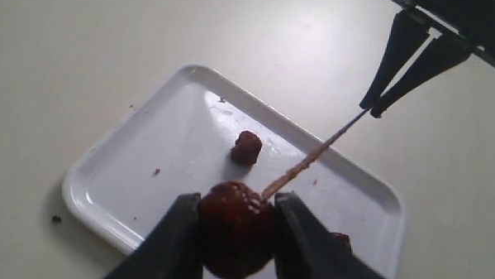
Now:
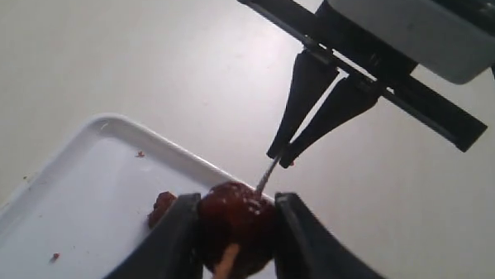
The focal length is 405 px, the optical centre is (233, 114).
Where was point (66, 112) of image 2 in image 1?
[160, 57]
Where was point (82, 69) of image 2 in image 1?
[172, 23]
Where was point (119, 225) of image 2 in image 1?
[206, 154]
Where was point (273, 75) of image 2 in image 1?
[339, 44]
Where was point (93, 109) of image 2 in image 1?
[182, 58]
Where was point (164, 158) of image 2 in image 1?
[243, 105]
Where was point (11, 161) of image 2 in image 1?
[119, 93]
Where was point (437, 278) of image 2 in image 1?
[487, 239]
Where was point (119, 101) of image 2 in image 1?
[203, 53]
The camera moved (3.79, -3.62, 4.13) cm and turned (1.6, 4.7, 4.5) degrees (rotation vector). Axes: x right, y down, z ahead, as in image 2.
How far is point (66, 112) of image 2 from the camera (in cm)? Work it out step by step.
Match in image 1: (160, 57)
Lens distortion: small
Corrected for the turn = (160, 57) rotated by (-1.6, -4.7, -4.5) degrees = (122, 75)
Parallax in x = 122 - 66 = 56 px
Pixels from centre = 122 - 233 = -111 px
Depth = (focal length * move right - pixels from centre * move ahead) / parallax = (405 * 3.79 - (-111) * 4.13) / 56 = (1534.95 - (-458.43)) / 56 = 1993.38 / 56 = 35.6 cm
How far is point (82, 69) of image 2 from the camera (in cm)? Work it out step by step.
Match in image 1: (172, 23)
Lens distortion: small
Corrected for the turn = (172, 23) rotated by (-1.6, -4.7, -4.5) degrees = (131, 40)
Parallax in x = 131 - 82 = 49 px
Pixels from centre = 131 - 233 = -102 px
Depth = (focal length * move right - pixels from centre * move ahead) / parallax = (405 * 3.79 - (-102) * 4.13) / 49 = (1534.95 - (-421.26)) / 49 = 1956.21 / 49 = 39.9 cm
